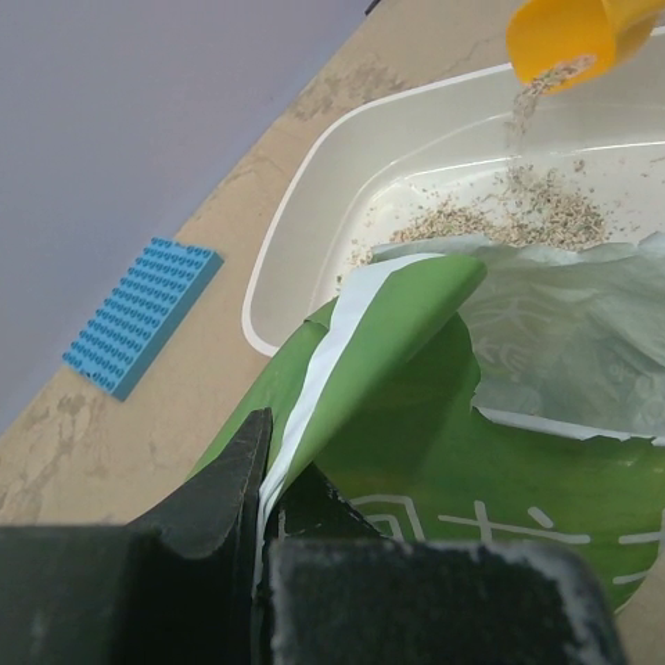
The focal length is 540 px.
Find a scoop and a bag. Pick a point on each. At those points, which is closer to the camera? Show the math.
Scoop: at (552, 33), depth ≈ 33.0 cm
Bag: at (456, 477), depth ≈ 15.6 cm
Comparison: 15.6 < 33.0
Answer: bag
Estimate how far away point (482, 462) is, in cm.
15.5
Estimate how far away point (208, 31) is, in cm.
66.3
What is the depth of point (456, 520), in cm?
16.1
